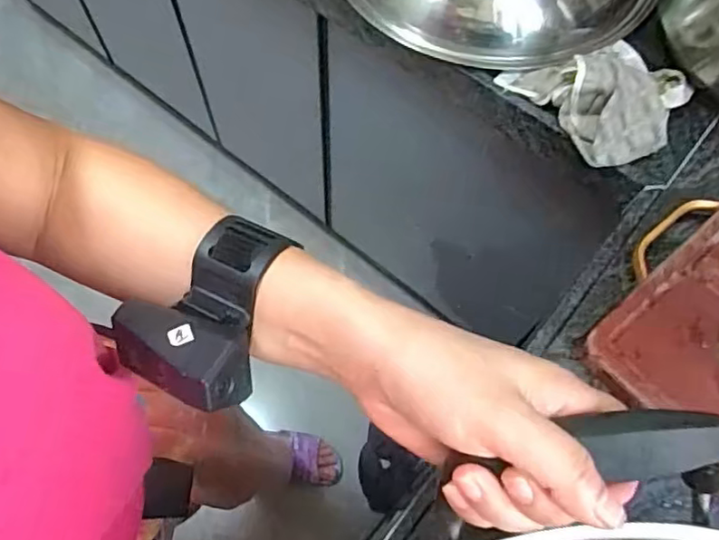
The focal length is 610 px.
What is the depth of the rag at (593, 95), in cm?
56.8
